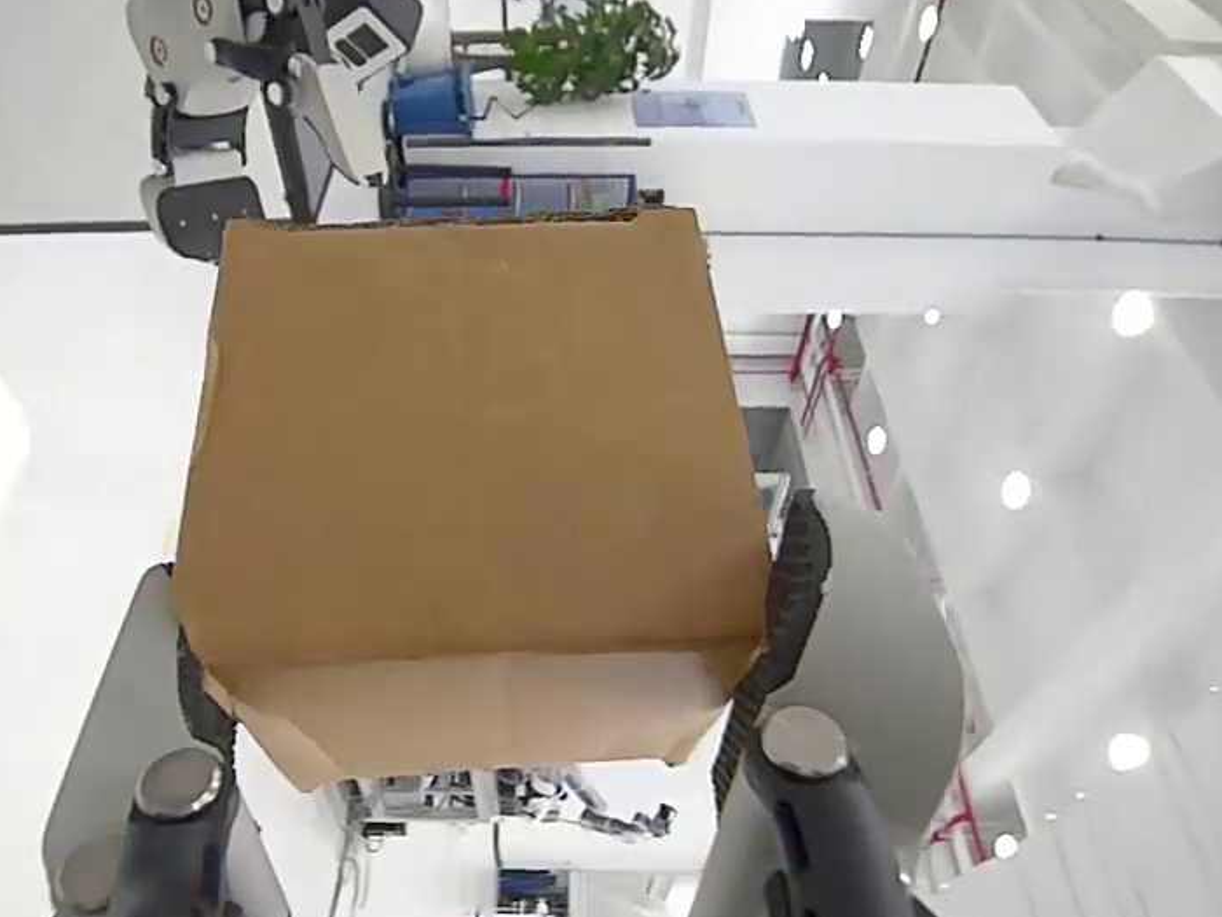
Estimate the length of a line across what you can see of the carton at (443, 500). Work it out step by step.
True size ≈ 7.6 cm
Edge pixels: (184, 509), (758, 490)
Size in the image = √((758 − 184)² + (509 − 490)²) = 574 px
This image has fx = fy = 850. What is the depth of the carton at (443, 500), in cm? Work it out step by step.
Depth = focal length × true size / size in the image = 850 × 7.6 / 574 = 11.3 cm
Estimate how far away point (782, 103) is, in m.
4.778
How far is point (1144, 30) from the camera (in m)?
3.826
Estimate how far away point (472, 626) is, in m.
0.104
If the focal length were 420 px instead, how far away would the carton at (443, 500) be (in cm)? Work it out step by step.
Depth = focal length × true size / size in the image = 420 × 7.6 / 574 = 5.6 cm
